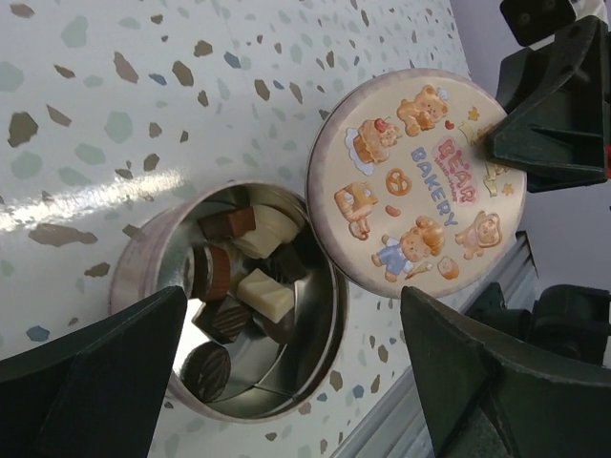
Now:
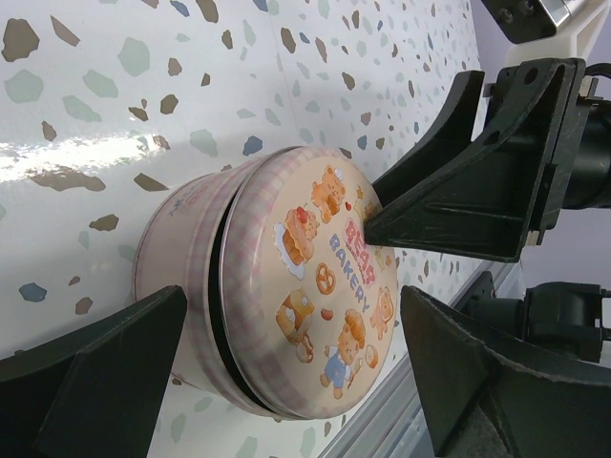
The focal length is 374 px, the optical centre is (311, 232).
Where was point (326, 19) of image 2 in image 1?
[300, 64]
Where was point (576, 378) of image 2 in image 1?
on the gripper
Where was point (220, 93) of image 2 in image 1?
[198, 146]
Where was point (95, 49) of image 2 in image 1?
[85, 125]
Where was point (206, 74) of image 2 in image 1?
[185, 132]
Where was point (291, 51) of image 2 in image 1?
[266, 98]
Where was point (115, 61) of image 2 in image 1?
[101, 133]
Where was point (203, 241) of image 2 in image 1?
moved
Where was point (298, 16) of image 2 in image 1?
[271, 67]
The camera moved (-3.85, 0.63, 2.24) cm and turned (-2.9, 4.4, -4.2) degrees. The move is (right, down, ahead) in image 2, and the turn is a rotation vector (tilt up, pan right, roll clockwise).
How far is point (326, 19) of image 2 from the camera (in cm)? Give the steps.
Match in image 1: (300, 64)
Lens distortion: small
Without the rotation = (300, 64) rotated by (2.9, -4.4, 4.2) degrees = (284, 39)
Parallax in x = 284 − 326 = -42 px
Pixels from centre = 284 − 311 = -27 px
Depth = (focal length × move right − pixels from centre × move ahead) / parallax = (374 × (-3.85) − (-27) × 2.24) / (-42) = (-1439.9 − (-60.48)) / (-42) = -1379.42 / (-42) = 32.8 cm
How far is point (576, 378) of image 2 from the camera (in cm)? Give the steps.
Match in image 1: it moves with the camera, so can't triangulate
Depth ≈ 6.1 cm
